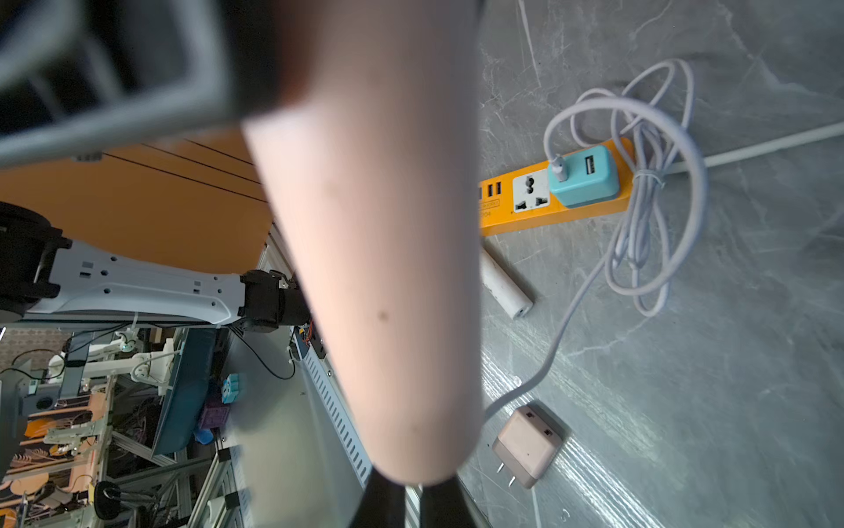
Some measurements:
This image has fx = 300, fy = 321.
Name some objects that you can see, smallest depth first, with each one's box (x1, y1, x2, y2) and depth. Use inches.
turquoise USB charger: [547, 146, 619, 208]; 8.4 in
pink plug adapter: [492, 406, 564, 489]; 9.9 in
white cylinder: [480, 247, 533, 319]; 11.3 in
orange power strip: [480, 138, 635, 236]; 12.0 in

